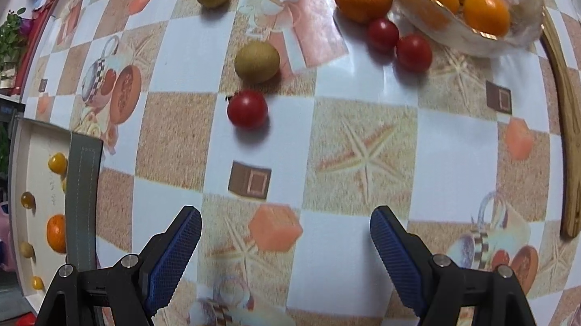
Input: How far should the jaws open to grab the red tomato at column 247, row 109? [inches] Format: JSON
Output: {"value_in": 0.9}
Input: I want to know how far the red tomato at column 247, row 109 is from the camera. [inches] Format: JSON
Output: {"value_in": 5.3}
